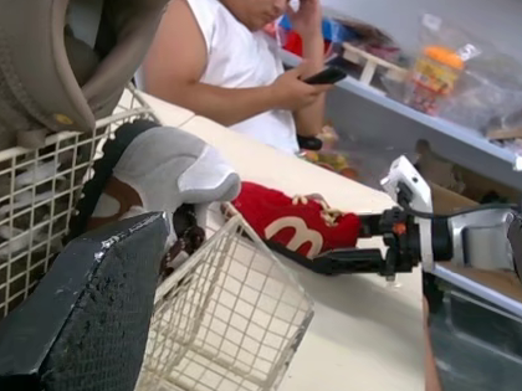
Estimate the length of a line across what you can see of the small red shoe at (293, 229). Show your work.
Real span: about 6.4 cm
Edges: (288, 254), (300, 197)
Apparent span = sqrt((300 - 288)^2 + (254 - 197)^2) = 58 px
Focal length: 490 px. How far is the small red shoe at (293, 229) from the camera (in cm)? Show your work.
Distance = focal length * real span / apparent span = 490 * 6.4 / 58 = 54.1 cm
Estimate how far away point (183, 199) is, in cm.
24.2
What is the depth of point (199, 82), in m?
0.970
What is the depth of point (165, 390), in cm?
34.2
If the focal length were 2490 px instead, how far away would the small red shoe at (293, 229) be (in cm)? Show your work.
Distance = focal length * real span / apparent span = 2490 * 6.4 / 58 = 274.8 cm
